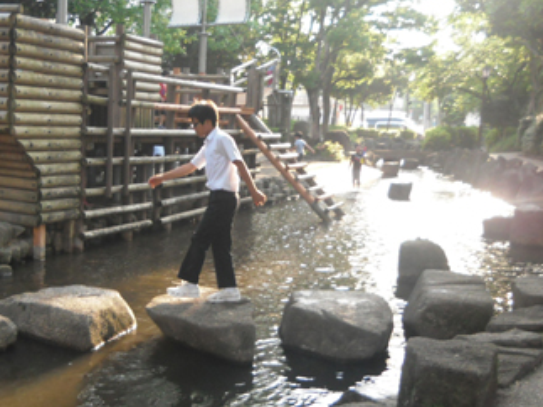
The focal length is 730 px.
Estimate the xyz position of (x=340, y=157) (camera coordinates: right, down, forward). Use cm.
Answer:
(392, -266, 4318)

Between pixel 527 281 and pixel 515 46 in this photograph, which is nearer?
pixel 527 281

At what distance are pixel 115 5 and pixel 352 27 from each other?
18.1 meters

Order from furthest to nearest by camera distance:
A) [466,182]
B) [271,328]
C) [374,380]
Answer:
[466,182], [271,328], [374,380]

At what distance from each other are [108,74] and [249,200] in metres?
8.96

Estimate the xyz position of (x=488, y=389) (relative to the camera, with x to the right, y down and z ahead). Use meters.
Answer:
(1.45, 1.26, 5.06)

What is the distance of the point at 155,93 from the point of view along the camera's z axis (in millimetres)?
14993

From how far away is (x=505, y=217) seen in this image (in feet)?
51.2

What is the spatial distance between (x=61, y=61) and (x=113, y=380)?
600 centimetres

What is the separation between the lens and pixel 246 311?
23.8ft

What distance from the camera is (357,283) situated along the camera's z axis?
35.1 feet

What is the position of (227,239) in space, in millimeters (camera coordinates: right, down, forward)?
(-460, 377, 7554)

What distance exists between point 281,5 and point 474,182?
17.2m

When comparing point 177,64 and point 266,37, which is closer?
point 177,64

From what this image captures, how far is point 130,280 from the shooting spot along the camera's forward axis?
10080mm

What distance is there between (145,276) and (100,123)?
10.8ft

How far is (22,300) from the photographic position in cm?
730

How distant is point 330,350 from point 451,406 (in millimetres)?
2247

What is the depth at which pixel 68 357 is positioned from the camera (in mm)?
6760

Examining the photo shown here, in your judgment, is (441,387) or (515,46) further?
(515,46)

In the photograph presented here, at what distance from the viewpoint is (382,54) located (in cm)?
4897

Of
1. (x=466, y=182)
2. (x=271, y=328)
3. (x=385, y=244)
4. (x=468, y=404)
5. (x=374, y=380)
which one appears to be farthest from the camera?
(x=466, y=182)

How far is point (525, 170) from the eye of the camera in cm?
2532
